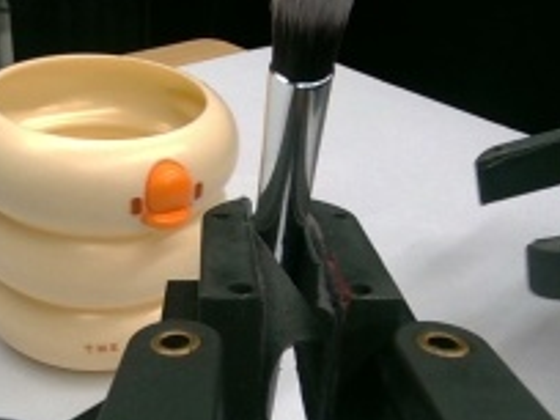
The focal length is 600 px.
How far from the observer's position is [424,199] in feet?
1.294

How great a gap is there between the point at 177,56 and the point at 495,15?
0.586 meters

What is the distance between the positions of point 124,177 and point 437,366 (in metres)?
0.130

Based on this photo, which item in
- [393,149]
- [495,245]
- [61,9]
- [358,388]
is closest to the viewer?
[358,388]

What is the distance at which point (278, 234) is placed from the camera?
10.5 centimetres

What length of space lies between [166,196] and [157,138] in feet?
0.064

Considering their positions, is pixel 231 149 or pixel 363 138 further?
pixel 363 138

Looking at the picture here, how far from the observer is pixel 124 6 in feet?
7.760

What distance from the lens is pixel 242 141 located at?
42.0 cm

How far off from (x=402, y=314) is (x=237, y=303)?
2.2 cm

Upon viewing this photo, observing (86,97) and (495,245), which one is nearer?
(86,97)

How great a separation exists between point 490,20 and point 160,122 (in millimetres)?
855

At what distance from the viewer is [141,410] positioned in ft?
0.191

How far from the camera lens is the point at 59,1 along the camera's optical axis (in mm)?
2121

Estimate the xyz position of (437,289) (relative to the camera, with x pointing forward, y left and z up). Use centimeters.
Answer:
(31.5, -8.0, -4.1)

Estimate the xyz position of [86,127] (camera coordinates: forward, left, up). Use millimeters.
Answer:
(251, 84, 36)

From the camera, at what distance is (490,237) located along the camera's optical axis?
368mm

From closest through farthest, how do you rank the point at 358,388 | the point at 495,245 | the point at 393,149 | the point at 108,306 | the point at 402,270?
the point at 358,388, the point at 108,306, the point at 402,270, the point at 495,245, the point at 393,149

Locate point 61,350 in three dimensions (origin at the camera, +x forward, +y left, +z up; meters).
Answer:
(0.209, 0.080, -0.051)

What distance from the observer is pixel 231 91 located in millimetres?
495

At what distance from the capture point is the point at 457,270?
0.332m

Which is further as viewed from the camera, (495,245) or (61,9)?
(61,9)
